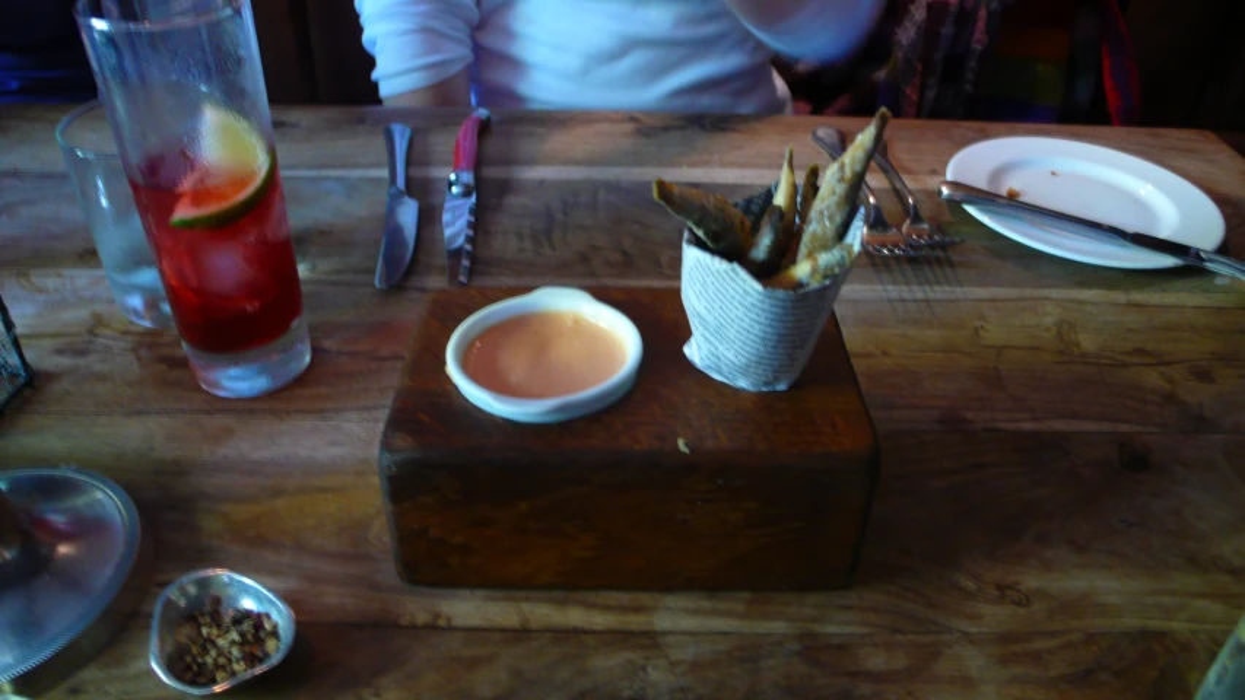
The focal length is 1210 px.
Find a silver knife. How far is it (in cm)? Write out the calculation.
Position in the image: (1099, 231)
Endpoints: (939, 187), (1242, 269)
Apparent size = sqrt((1242 - 939)^2 + (269 - 187)^2) = 314 px
True size ≈ 18.4 cm
Distance from the camera = focal length * true size / apparent size = 1210 * 18.4 / 314 = 70.9 cm
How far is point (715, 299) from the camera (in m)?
0.507
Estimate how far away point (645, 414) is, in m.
0.504
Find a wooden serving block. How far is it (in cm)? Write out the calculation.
Position in the image: (629, 473)
Endpoints: (380, 468), (875, 477)
Apparent size = sqrt((875 - 380)^2 + (477 - 468)^2) = 495 px
True size ≈ 20.6 cm
Distance from the camera = focal length * true size / apparent size = 1210 * 20.6 / 495 = 50.4 cm
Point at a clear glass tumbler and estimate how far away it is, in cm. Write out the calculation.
Position in the image: (113, 216)
Endpoints: (75, 111), (153, 327)
Apparent size = sqrt((153 - 75)^2 + (327 - 111)^2) = 230 px
True size ≈ 12.2 cm
Distance from the camera = focal length * true size / apparent size = 1210 * 12.2 / 230 = 64.2 cm
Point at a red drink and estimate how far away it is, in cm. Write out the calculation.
Position in the image: (222, 260)
Endpoints: (161, 156), (270, 341)
Apparent size = sqrt((270 - 161)^2 + (341 - 156)^2) = 215 px
True size ≈ 10.2 cm
Distance from the camera = focal length * true size / apparent size = 1210 * 10.2 / 215 = 57.4 cm
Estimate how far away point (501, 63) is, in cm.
98.5
